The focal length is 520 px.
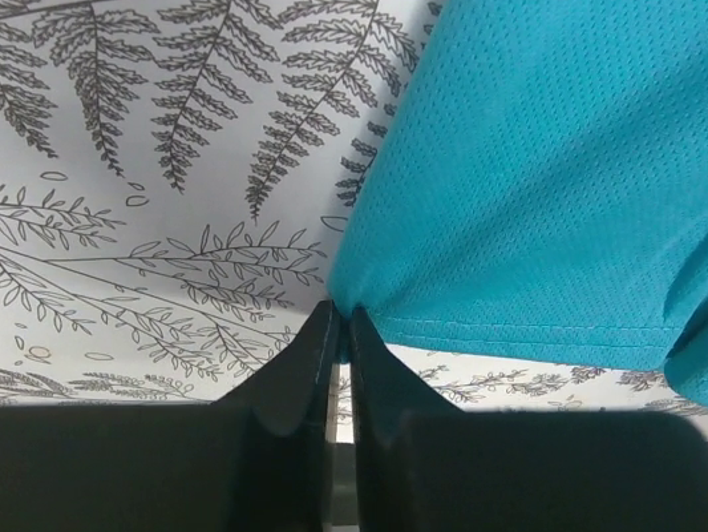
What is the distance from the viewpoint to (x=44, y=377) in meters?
0.165

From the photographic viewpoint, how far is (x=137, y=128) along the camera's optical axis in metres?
0.100

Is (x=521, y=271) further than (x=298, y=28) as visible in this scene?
Yes

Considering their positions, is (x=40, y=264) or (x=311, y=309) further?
(x=311, y=309)

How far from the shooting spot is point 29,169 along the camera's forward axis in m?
0.105

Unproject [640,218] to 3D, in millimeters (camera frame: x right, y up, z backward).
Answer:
(73, 12, -132)

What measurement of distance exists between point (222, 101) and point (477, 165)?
57mm

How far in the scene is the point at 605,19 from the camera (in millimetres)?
94

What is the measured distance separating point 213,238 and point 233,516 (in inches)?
3.95

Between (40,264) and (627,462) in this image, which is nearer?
(627,462)

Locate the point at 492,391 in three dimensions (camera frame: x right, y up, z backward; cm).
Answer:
(5.3, -4.9, -20.4)

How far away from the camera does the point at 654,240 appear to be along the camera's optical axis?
0.138m

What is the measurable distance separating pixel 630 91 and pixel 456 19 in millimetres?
43

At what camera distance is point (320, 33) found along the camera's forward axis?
0.294ft

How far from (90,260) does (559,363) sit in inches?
6.10

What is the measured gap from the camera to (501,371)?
19.2cm

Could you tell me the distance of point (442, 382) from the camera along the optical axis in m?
0.194

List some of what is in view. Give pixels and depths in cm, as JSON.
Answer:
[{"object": "teal t-shirt", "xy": [569, 153], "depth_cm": 11.6}]
